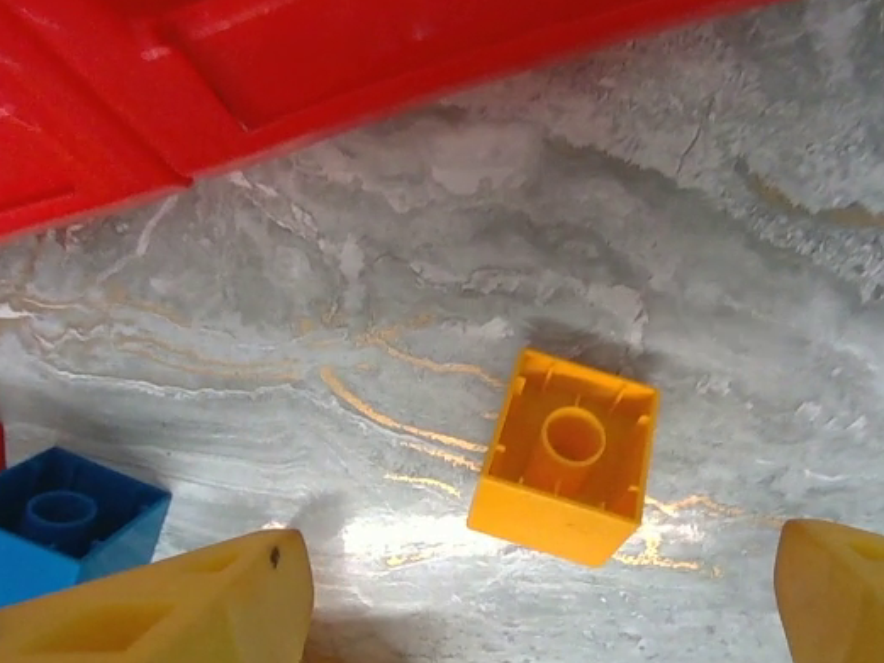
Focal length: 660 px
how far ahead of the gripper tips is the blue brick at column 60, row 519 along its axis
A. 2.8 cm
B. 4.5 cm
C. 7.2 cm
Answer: B
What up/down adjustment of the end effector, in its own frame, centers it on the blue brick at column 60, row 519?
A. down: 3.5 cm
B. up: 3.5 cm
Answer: A
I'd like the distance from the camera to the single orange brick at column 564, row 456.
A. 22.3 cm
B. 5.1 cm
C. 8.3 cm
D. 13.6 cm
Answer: D
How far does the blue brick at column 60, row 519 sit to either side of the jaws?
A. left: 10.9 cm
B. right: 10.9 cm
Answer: A
